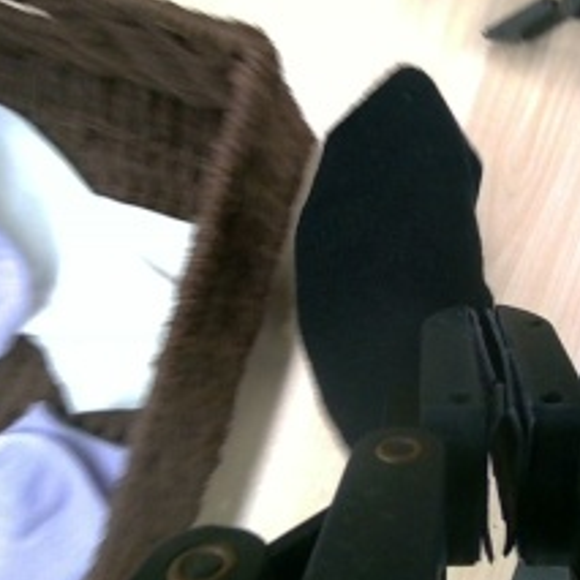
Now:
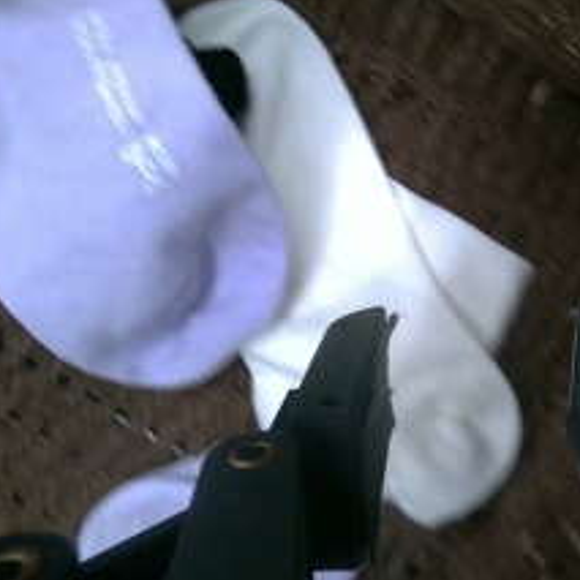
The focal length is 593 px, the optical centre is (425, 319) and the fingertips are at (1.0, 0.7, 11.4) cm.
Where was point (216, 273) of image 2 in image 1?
out of view
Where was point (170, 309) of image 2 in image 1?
out of view
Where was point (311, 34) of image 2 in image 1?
[15, 115]
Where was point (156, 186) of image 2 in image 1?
out of view
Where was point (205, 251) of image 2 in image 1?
out of view
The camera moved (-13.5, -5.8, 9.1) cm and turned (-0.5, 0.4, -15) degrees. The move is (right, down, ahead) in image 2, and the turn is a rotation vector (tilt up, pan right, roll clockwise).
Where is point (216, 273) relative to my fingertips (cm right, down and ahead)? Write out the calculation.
Same point in image 1: out of view, so can't triangulate
Estimated depth ≈ 18.0 cm
Right of the camera = (x - centre x) * depth / focal length = (216 - 425) * 18.0 / 593 = -6.3 cm
Down from the camera = (y - centre y) * depth / focal length = (273 - 319) * 18.0 / 593 = -1.4 cm
From the fingertips = (right, down, depth) - fingertips = (-6.3, -1.4, 18.0) - (1.0, 0.7, 11.4) = (-7.3, -2.1, 6.6) cm
Is that point where the fingertips would close? no
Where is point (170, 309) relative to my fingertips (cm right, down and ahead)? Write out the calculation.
Same point in image 1: out of view, so can't triangulate
Estimated depth ≈ 17.7 cm
Right of the camera = (x - centre x) * depth / focal length = (170 - 425) * 17.7 / 593 = -7.6 cm
Down from the camera = (y - centre y) * depth / focal length = (309 - 319) * 17.7 / 593 = -0.3 cm
From the fingertips = (right, down, depth) - fingertips = (-7.6, -0.3, 17.7) - (1.0, 0.7, 11.4) = (-8.6, -1.0, 6.3) cm
Is that point where the fingertips would close? no
